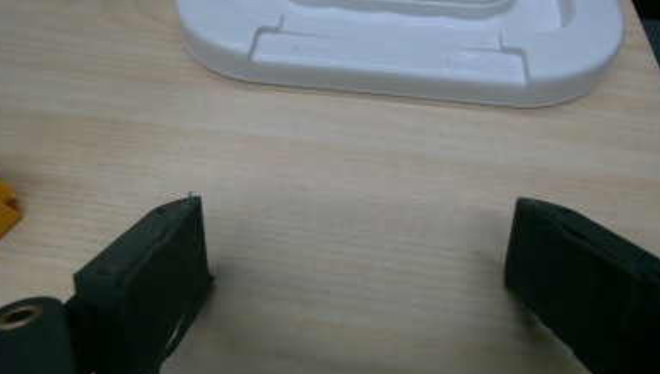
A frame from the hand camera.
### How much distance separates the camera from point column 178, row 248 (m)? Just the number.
0.070

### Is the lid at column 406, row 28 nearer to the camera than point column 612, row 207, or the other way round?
point column 612, row 207

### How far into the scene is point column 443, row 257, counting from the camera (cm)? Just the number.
10.3

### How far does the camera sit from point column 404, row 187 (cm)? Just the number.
11.4

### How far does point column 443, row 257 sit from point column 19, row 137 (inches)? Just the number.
5.6

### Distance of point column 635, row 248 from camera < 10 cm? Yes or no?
yes

